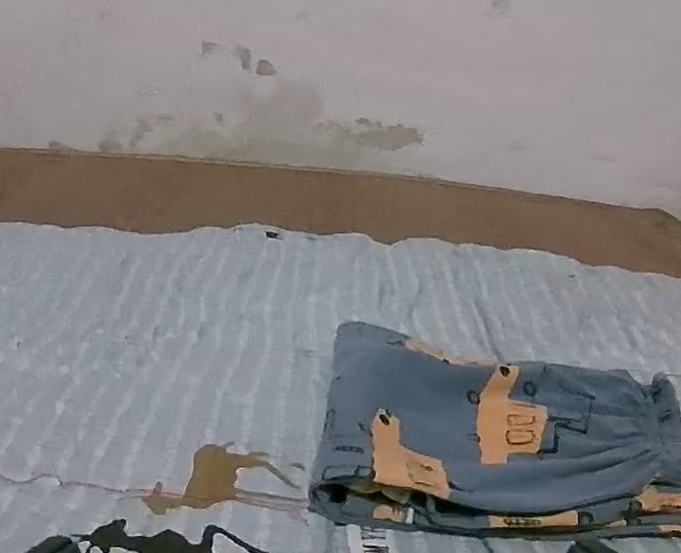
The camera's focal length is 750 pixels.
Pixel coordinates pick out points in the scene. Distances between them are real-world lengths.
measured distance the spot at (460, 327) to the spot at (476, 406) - 19.7 centimeters
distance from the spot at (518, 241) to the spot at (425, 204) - 22.1 centimeters
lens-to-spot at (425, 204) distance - 130.7 centimeters
